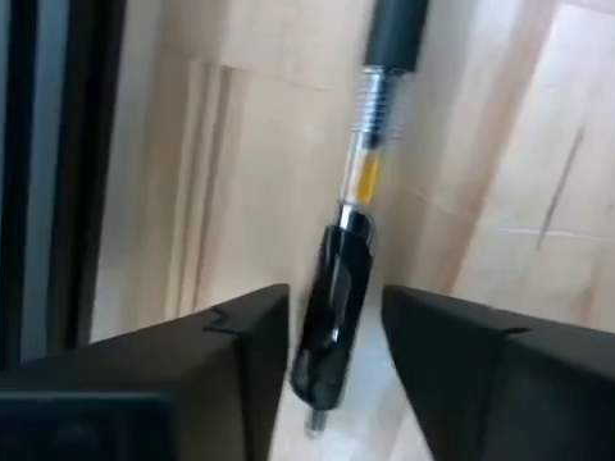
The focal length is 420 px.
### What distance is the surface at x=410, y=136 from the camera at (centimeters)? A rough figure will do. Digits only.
9

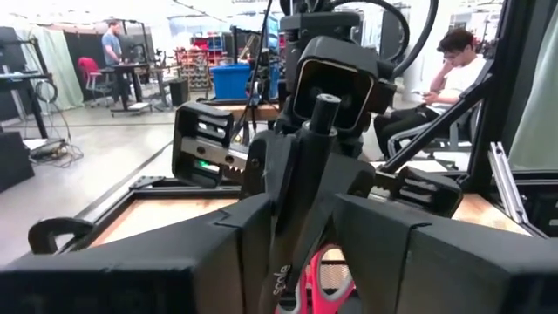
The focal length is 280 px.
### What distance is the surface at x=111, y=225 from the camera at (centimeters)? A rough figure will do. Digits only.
52

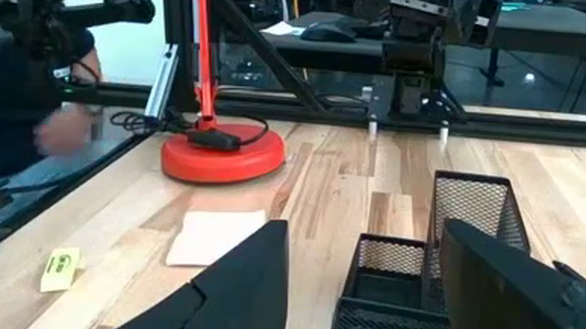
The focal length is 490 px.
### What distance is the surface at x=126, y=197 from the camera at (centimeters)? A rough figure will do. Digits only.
53

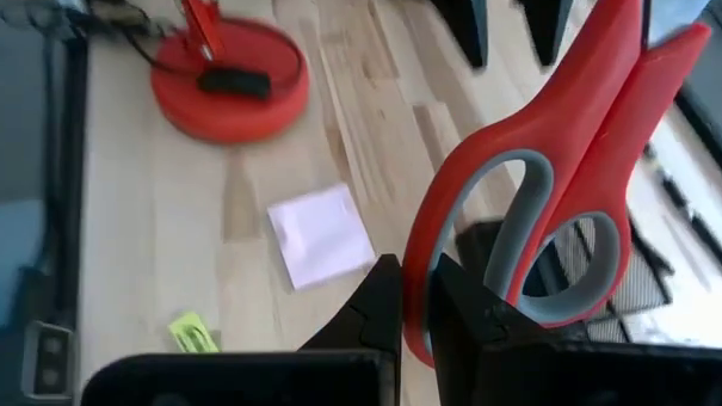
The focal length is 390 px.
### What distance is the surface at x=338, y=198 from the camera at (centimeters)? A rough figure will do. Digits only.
36

